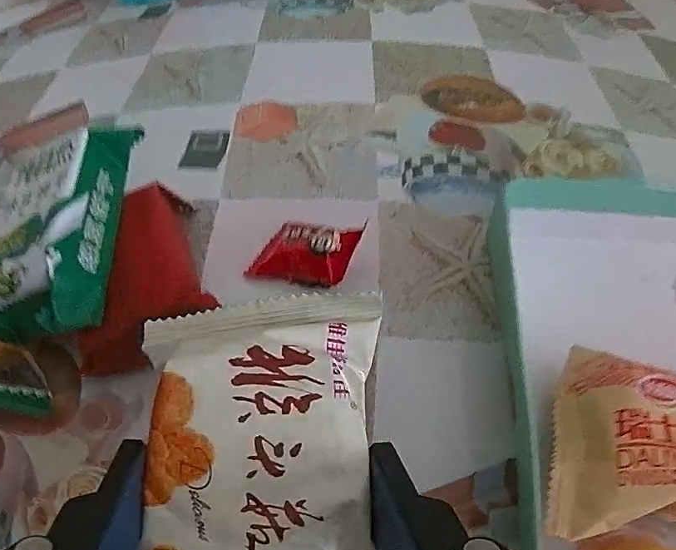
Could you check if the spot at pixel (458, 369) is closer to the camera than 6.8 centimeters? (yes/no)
no
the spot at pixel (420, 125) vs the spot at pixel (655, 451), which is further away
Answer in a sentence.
Comparing the spot at pixel (655, 451) and the spot at pixel (420, 125), the more distant object is the spot at pixel (420, 125).
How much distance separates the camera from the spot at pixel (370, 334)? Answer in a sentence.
Judging by eye, the spot at pixel (370, 334) is 13.1 centimeters from the camera.
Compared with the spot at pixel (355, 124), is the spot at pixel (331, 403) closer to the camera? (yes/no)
yes
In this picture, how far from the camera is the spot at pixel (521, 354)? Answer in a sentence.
In camera coordinates, the spot at pixel (521, 354) has a depth of 14.2 centimeters.
